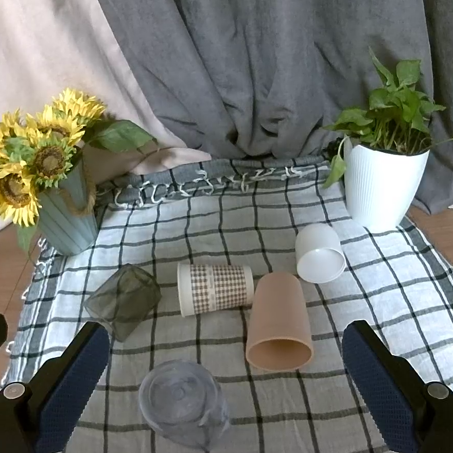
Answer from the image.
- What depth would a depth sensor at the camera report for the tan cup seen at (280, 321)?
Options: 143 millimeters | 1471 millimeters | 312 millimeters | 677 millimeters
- 312 millimeters
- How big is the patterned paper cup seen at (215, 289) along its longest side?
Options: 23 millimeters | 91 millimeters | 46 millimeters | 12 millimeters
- 91 millimeters
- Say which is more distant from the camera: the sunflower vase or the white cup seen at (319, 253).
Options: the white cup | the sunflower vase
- the sunflower vase
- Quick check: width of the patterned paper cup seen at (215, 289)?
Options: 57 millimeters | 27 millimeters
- 57 millimeters
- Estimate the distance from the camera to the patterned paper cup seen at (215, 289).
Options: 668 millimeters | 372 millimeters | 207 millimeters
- 372 millimeters
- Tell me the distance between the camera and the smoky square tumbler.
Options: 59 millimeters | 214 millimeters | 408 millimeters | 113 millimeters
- 408 millimeters
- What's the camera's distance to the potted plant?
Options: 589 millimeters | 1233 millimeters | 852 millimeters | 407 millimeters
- 407 millimeters
